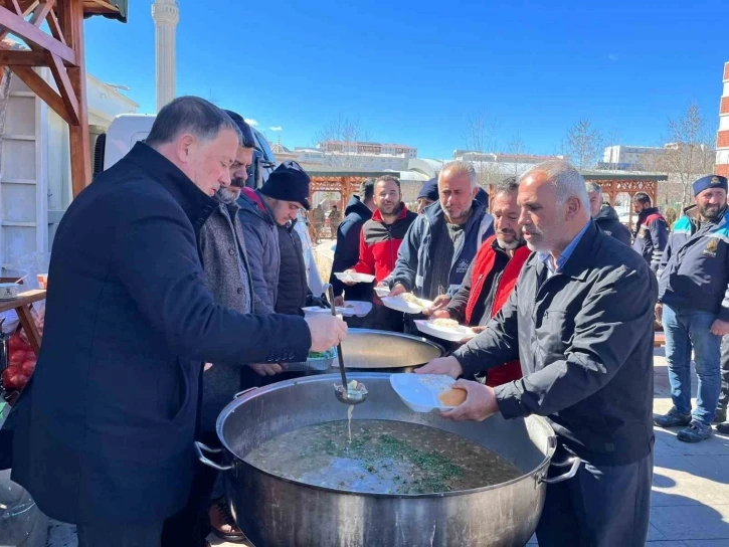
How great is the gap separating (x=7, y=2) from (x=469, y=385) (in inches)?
190

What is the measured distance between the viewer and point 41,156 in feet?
22.8

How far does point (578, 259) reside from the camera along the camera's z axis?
1800 mm

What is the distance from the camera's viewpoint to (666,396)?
17.5ft

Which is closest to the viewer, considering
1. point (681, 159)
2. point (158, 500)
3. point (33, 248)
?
point (158, 500)

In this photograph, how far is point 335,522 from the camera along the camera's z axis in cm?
123

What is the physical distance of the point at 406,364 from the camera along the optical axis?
280 cm

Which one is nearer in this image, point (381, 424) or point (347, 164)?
point (381, 424)

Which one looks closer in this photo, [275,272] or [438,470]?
[438,470]

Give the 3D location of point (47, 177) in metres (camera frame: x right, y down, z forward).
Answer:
(-4.40, -1.33, 7.55)

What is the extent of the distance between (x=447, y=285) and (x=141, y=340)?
2829 mm

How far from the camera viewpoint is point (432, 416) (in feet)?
7.13

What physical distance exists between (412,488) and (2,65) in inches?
230

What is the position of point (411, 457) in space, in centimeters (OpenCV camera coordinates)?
(16, 63, 187)

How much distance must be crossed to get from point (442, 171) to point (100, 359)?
115 inches

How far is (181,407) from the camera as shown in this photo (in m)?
1.45

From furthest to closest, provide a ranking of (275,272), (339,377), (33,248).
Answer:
(33,248) > (275,272) > (339,377)

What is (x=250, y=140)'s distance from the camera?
100 inches

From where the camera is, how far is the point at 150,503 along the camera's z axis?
1.44 metres

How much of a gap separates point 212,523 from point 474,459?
170cm

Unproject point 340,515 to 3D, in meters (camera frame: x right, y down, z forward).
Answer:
(-0.05, 0.54, 1.22)

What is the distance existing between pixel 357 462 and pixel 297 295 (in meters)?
1.51

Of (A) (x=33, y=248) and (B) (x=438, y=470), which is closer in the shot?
(B) (x=438, y=470)
